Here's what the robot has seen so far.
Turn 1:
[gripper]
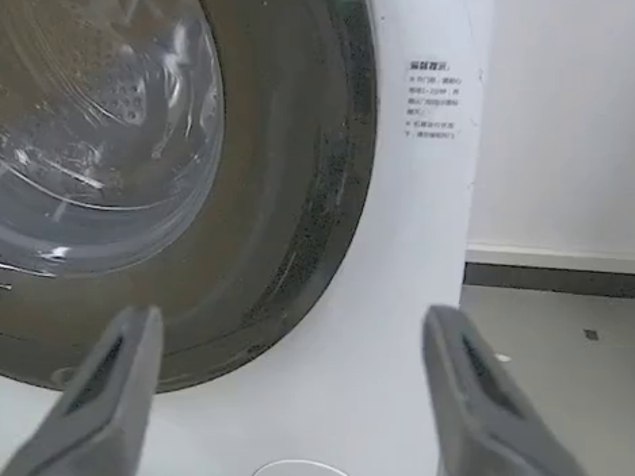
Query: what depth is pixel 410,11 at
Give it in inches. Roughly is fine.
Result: 15 in
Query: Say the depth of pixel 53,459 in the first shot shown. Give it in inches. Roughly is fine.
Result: 3 in
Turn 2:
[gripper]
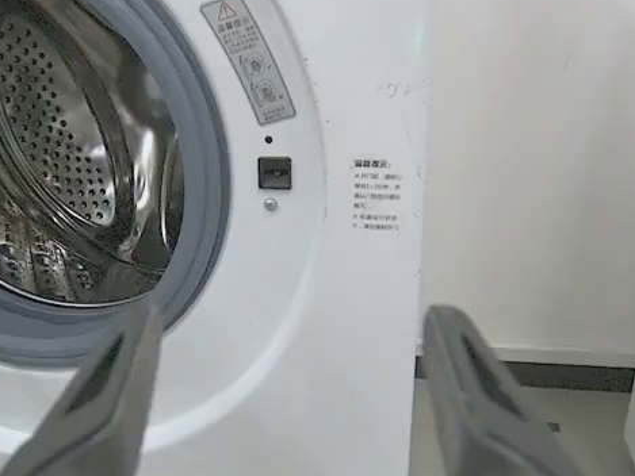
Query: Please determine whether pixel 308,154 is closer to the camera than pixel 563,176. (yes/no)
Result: yes
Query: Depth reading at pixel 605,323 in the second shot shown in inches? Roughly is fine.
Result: 38 in
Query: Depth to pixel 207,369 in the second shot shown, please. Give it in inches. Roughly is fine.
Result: 20 in
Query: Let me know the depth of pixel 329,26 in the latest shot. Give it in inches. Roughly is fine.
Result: 15 in
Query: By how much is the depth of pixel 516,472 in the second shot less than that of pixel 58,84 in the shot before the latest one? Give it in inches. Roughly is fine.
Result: 16 in
